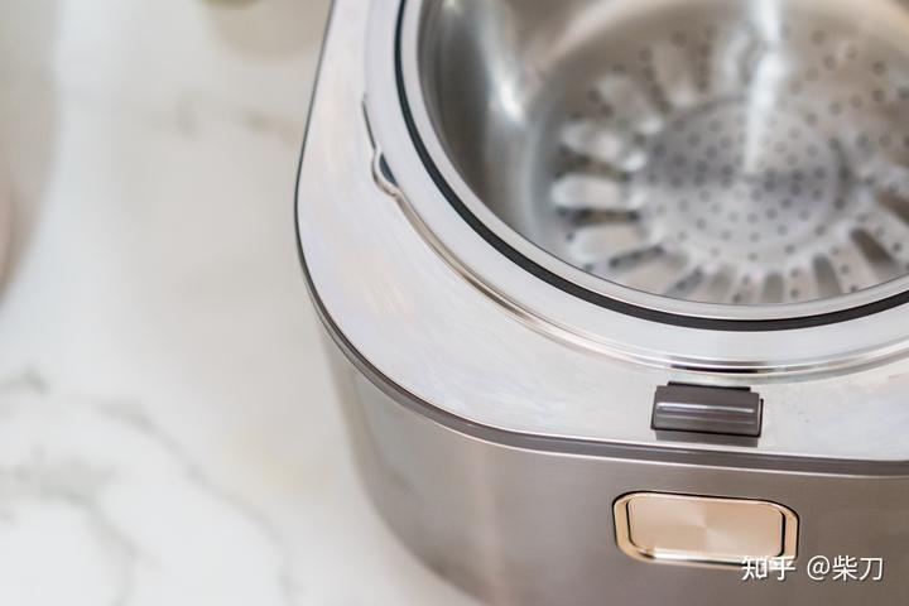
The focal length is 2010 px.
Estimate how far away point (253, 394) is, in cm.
79.9
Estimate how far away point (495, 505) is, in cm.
66.3
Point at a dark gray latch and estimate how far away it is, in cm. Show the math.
Position in the image: (707, 410)
Edge pixels: (654, 407), (761, 413)
Size in the image = √((761 - 654)² + (413 - 407)²) = 107 px
Actual size ≈ 3.3 cm
Depth = focal length × actual size / size in the image = 2010 × 3.3 / 107 = 62.0 cm
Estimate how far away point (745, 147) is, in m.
0.835
